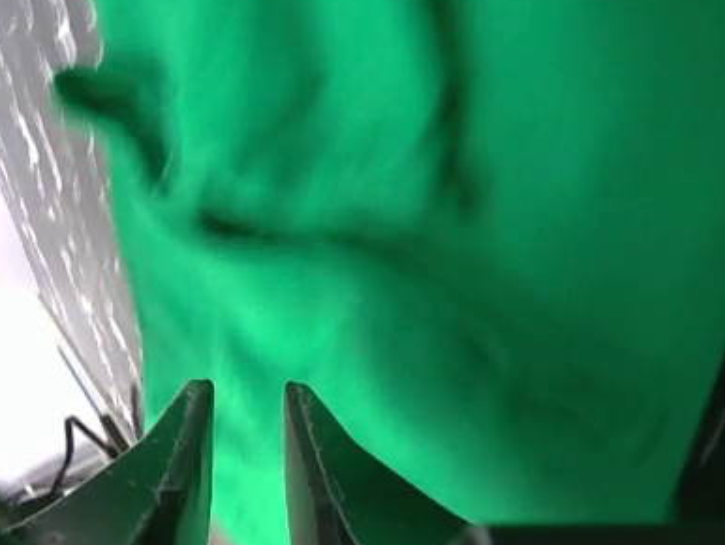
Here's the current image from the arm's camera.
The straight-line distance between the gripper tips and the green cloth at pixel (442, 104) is 0.066 m.
